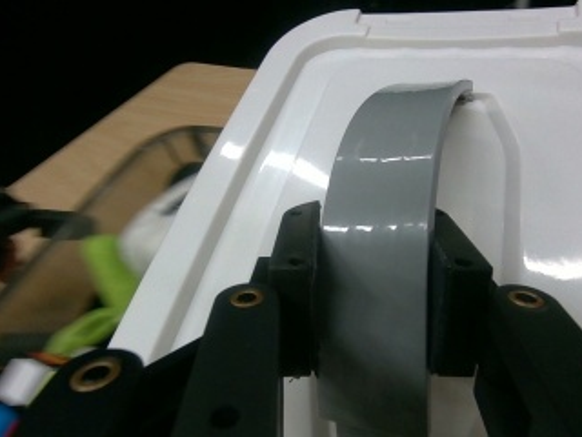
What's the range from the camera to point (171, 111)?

The depth is 0.585 meters.

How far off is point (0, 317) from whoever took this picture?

About 0.249 meters from the camera.

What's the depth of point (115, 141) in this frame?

0.564 meters, roughly.

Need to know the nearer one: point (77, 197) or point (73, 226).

Point (73, 226), I think.

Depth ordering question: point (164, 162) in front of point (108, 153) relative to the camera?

yep

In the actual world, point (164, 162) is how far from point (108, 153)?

About 0.293 meters apart.

